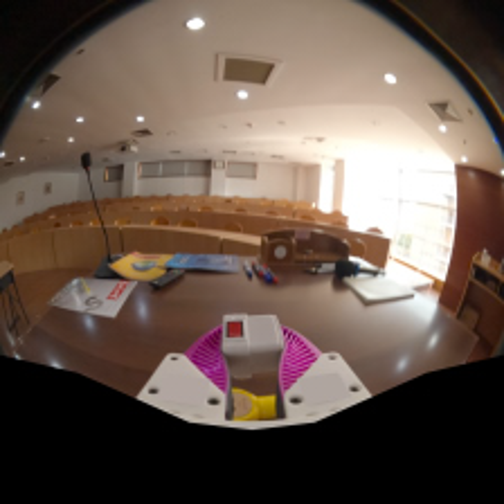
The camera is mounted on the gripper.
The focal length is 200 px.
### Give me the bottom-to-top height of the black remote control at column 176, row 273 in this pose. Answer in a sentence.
The black remote control at column 176, row 273 stands 0.020 m high.

